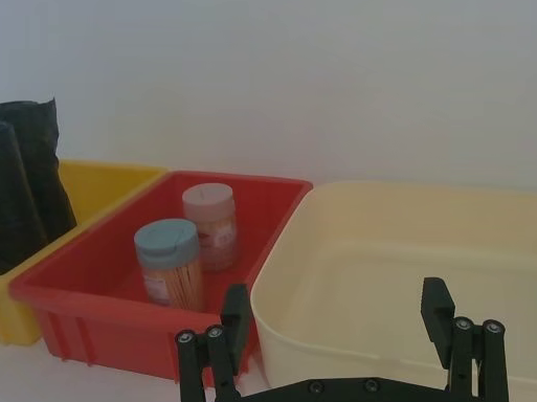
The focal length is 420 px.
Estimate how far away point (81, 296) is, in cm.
28.6
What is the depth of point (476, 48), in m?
0.454
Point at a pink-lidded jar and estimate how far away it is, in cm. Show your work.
Position in the image: (207, 202)
Edges: (206, 183), (217, 270)
Apparent span = √((217 - 206)² + (270 - 183)²) = 88 px
Actual span ≈ 9.0 cm
Distance from the camera = focal length × actual span / apparent span = 420 × 9.0 / 88 = 43.0 cm
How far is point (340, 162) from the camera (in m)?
0.540
